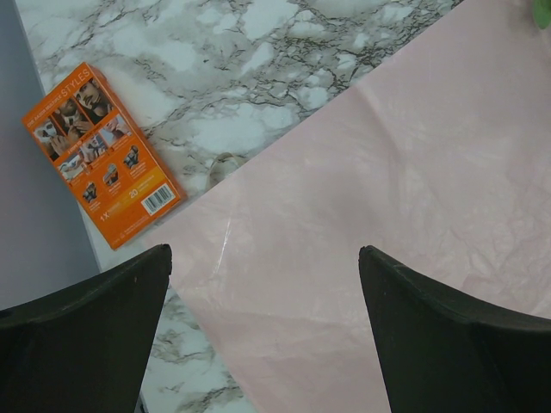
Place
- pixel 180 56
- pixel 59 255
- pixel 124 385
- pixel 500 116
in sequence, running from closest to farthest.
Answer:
pixel 124 385, pixel 500 116, pixel 180 56, pixel 59 255

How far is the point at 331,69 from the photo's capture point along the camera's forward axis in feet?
1.11

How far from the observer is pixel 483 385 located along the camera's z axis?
0.205 ft

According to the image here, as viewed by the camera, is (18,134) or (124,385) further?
(18,134)

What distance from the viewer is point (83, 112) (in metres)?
0.35

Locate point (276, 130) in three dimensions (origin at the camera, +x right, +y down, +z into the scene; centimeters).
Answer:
(-0.1, -8.4, 35.2)

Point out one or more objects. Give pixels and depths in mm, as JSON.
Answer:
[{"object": "orange box", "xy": [104, 155], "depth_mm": 352}]

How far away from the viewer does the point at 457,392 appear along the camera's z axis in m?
0.07

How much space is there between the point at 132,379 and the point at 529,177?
373 millimetres

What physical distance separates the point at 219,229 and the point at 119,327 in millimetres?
244

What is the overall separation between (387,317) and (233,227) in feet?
0.81

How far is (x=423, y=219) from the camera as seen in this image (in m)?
0.34

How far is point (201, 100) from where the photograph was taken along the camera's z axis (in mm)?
358

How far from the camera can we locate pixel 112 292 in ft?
0.32

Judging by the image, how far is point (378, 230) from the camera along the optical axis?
346 millimetres

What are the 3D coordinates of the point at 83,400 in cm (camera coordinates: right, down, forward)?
(-4.9, 4.8, 8.4)

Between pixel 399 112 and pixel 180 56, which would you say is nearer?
pixel 399 112

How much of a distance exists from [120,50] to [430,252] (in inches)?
15.52
